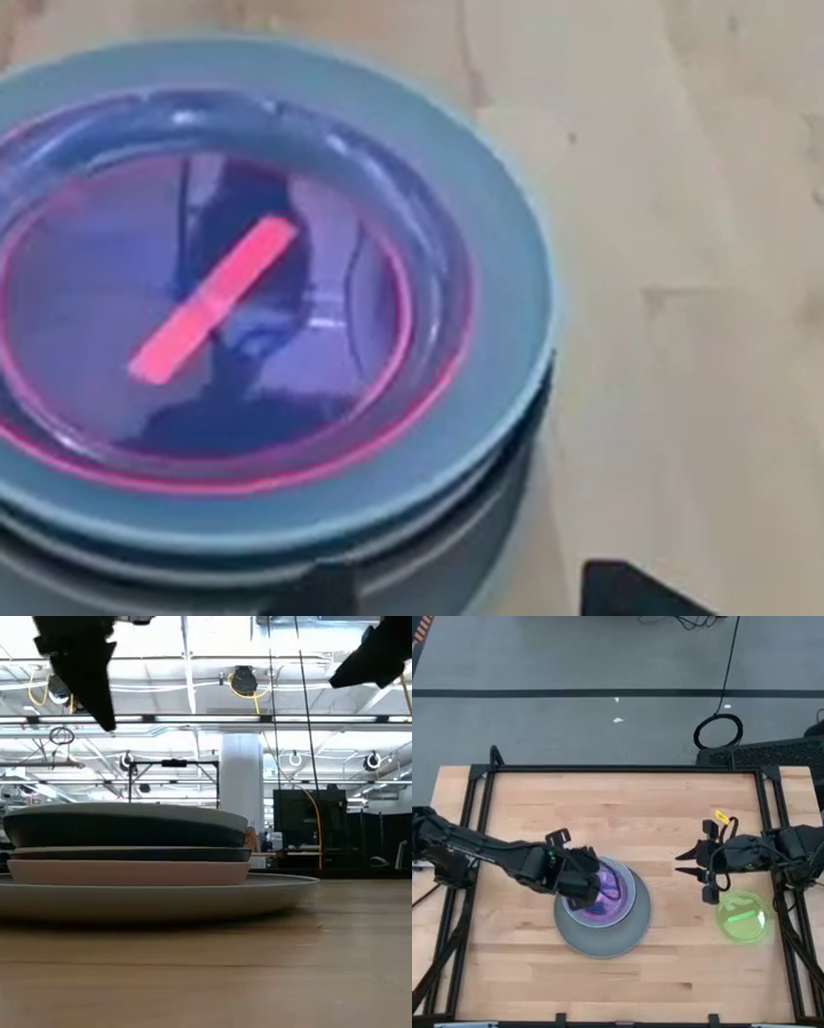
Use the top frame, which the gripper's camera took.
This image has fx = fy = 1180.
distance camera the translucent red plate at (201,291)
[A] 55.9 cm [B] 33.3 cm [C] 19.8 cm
[B] 33.3 cm
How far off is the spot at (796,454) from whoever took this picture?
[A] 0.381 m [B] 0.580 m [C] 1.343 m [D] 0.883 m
[A] 0.381 m
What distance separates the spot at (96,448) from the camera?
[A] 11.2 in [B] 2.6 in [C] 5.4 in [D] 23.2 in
[A] 11.2 in
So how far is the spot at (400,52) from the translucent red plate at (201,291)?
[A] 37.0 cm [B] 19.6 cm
[B] 19.6 cm
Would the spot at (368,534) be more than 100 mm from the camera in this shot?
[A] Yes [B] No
[A] Yes
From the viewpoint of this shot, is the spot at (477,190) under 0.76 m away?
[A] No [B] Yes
[B] Yes
